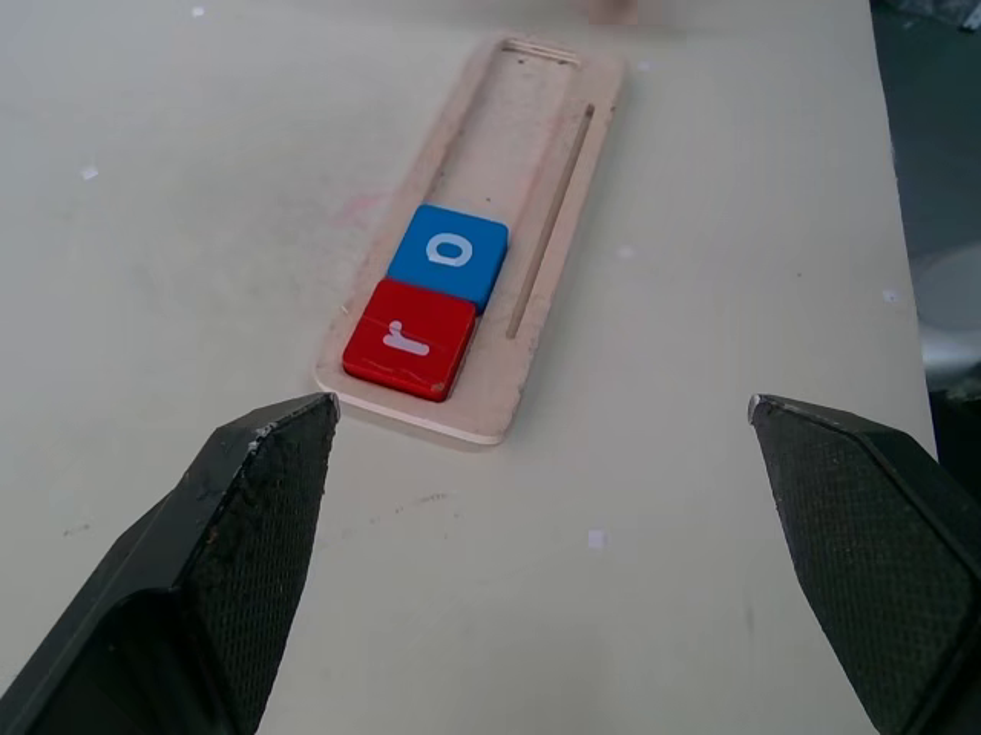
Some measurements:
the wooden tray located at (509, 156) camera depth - 22.2 centimeters
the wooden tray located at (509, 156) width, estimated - 6.3 centimeters
